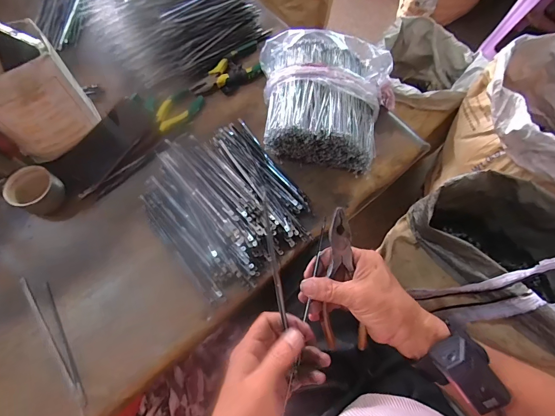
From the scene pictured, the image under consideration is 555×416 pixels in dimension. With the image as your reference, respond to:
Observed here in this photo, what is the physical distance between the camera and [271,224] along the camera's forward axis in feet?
1.466

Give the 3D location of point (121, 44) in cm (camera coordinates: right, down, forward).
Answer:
(-28.0, -29.4, 59.5)

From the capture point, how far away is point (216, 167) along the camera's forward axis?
49.0cm

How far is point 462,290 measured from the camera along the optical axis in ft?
1.821

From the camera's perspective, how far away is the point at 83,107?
49.6cm

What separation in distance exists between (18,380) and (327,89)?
0.561 meters

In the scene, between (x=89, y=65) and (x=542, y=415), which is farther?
(x=89, y=65)

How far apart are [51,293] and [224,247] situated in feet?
0.801

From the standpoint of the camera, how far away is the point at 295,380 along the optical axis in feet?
1.033

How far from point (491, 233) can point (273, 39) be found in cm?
64.9

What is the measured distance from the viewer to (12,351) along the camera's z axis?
425mm

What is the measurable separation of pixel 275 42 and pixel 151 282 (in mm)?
434

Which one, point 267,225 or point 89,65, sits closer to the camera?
point 267,225

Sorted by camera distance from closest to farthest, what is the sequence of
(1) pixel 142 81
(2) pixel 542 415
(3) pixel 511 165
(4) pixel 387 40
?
(2) pixel 542 415, (1) pixel 142 81, (3) pixel 511 165, (4) pixel 387 40

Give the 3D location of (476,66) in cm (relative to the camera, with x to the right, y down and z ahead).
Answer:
(53.8, -38.1, 87.4)

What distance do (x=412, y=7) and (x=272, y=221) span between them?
5.261 feet

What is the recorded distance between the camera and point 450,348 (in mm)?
272

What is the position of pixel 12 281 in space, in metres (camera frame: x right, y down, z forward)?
(-0.365, 0.102, 0.460)

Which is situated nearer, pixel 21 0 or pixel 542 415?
pixel 542 415

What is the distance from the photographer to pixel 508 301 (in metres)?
0.507

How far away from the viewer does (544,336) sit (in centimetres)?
50.6

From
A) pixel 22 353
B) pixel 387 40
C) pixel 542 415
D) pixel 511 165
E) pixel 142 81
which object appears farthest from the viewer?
pixel 387 40

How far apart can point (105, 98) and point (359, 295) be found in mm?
554
